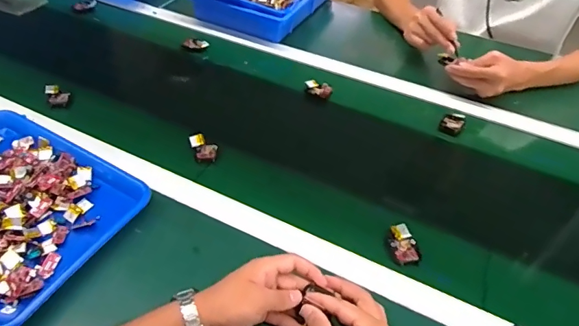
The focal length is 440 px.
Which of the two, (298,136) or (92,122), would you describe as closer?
(298,136)

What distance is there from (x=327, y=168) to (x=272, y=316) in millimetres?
417

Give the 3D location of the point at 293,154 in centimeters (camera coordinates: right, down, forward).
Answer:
(0.5, -1.8, 84.7)

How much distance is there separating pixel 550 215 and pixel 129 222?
3.417ft

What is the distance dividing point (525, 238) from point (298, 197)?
2.244 ft

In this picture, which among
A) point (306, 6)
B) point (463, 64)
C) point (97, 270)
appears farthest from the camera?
point (306, 6)

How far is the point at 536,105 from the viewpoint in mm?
828

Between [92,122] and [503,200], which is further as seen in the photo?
[503,200]

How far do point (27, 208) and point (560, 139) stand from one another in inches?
33.53

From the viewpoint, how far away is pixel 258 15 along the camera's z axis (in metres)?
0.878

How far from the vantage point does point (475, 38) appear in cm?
107.1

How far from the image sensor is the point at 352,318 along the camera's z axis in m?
0.436

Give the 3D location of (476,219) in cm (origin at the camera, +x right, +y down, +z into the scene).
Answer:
(51.7, 15.6, 127.4)

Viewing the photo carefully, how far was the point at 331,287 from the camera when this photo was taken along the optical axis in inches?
18.82

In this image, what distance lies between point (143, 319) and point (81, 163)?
0.281 m

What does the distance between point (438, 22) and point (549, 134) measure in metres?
0.275

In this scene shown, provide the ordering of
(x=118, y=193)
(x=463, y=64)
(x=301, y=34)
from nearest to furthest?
1. (x=118, y=193)
2. (x=463, y=64)
3. (x=301, y=34)

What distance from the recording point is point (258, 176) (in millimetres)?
856

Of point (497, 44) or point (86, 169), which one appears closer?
point (86, 169)

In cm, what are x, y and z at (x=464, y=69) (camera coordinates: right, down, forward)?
(31.1, -16.9, 81.2)

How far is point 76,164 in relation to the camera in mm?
594

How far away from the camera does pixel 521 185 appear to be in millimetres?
1200

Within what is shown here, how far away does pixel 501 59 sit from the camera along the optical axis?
31.47 inches
